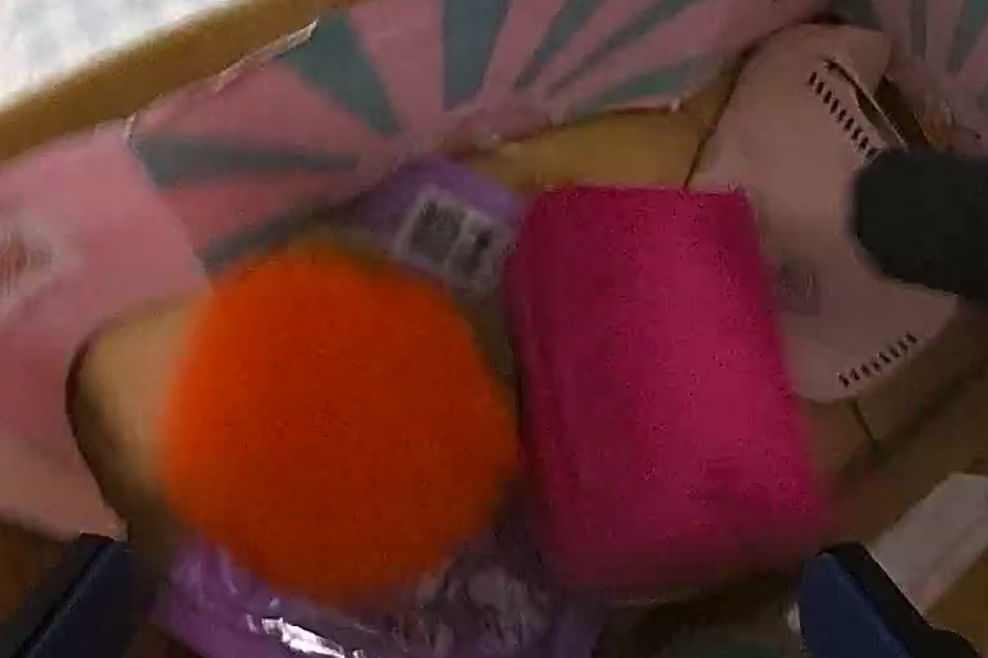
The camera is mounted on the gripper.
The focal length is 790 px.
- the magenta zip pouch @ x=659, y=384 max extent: 9 centimeters.
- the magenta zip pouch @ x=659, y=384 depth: 17 centimeters.
